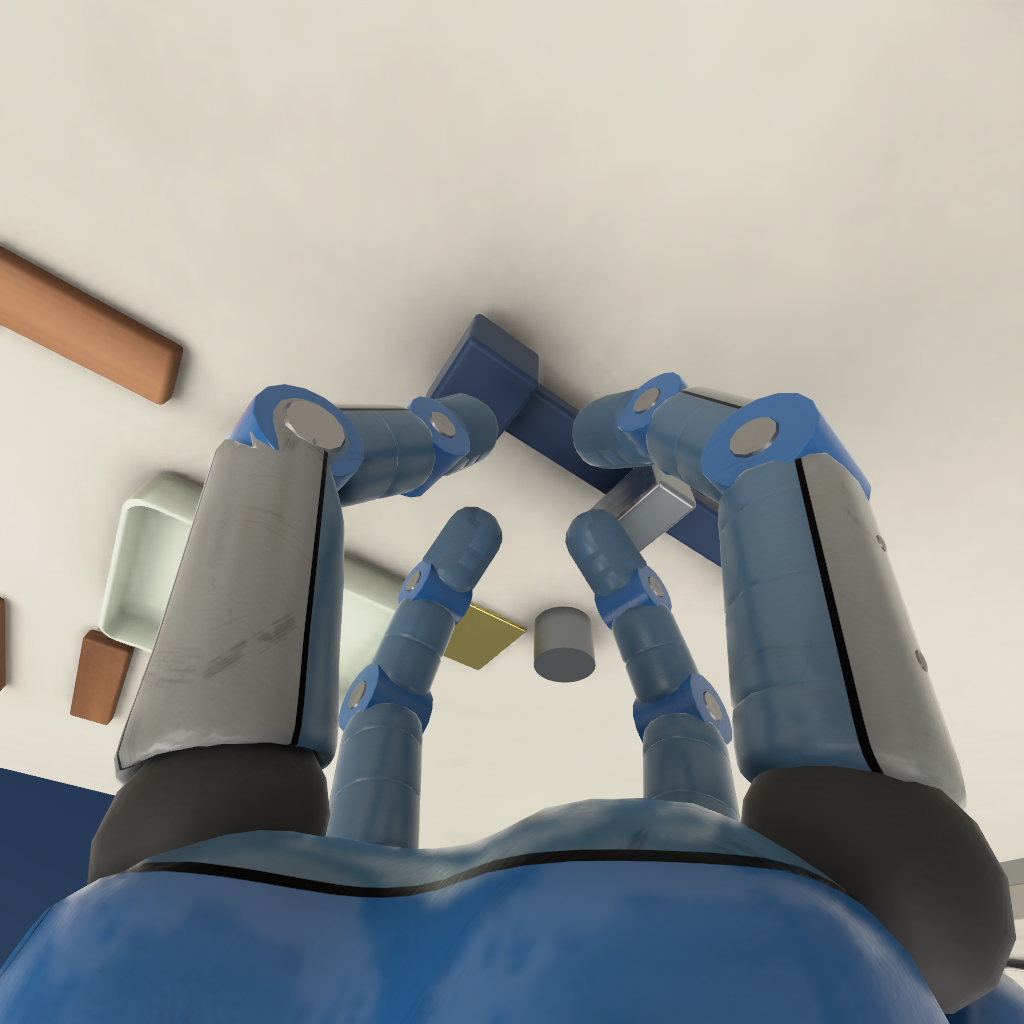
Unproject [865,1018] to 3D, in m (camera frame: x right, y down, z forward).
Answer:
(0.016, 0.023, 0.022)

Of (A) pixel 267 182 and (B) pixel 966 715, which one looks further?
(B) pixel 966 715

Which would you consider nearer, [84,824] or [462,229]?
[462,229]

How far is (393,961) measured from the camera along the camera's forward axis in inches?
1.17

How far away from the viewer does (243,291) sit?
162mm

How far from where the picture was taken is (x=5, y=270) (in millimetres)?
153

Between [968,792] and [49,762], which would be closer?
[968,792]

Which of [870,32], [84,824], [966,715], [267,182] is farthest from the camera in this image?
[84,824]

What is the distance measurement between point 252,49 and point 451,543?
13.9 centimetres

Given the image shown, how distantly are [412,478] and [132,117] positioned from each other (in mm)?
141

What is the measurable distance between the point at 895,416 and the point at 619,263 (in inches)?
4.78

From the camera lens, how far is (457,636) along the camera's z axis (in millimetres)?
275

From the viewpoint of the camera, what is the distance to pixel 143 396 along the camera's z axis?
18.0 cm

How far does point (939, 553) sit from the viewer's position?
0.22 metres

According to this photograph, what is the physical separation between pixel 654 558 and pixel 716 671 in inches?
4.29

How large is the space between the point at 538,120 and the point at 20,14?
0.13 meters

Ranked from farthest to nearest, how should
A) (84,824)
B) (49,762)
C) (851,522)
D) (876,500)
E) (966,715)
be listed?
1. (84,824)
2. (49,762)
3. (966,715)
4. (876,500)
5. (851,522)

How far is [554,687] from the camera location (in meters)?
0.31

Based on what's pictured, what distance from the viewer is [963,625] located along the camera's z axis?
0.829 ft

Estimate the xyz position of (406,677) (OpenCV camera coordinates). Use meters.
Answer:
(-0.027, 0.043, 0.124)

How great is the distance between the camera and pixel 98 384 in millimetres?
187

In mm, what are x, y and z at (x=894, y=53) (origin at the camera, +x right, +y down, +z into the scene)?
(95, -113, 118)

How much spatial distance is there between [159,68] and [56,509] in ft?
0.66
